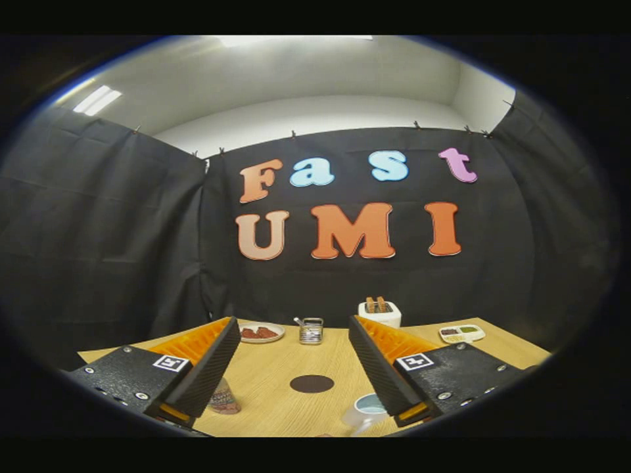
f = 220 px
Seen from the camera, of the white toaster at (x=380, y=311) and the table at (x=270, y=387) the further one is the white toaster.
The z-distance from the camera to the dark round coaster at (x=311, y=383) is 16.3 in.
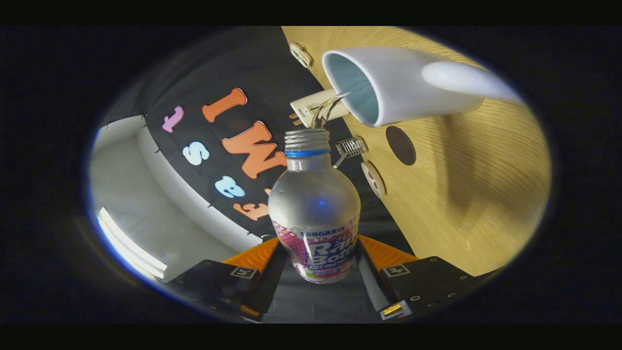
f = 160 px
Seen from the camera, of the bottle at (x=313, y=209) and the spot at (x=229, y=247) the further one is the spot at (x=229, y=247).
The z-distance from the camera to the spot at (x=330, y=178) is 3.9 in.
